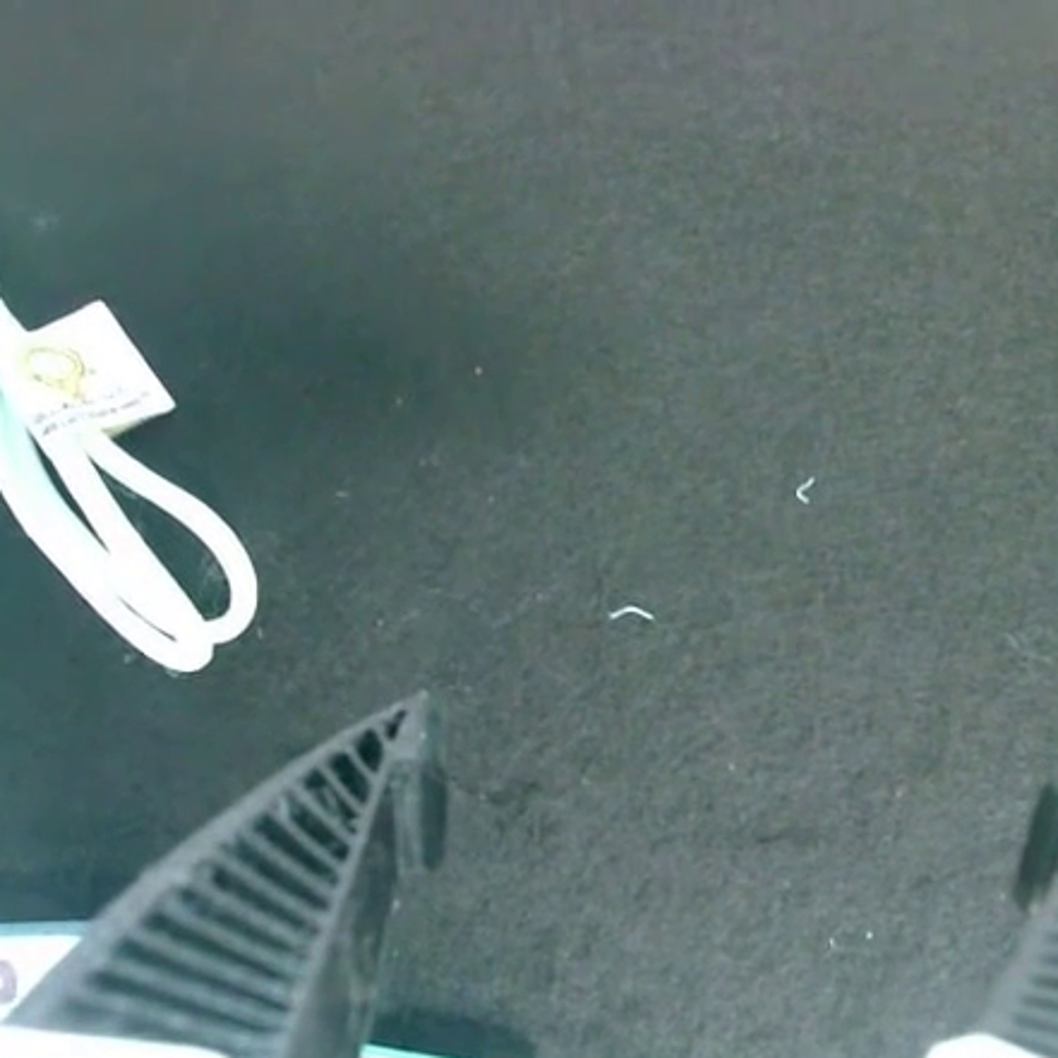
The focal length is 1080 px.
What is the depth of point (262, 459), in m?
0.244
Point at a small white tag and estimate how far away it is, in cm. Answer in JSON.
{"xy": [82, 373], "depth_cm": 24.6}
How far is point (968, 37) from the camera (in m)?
0.251
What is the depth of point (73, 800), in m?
0.237
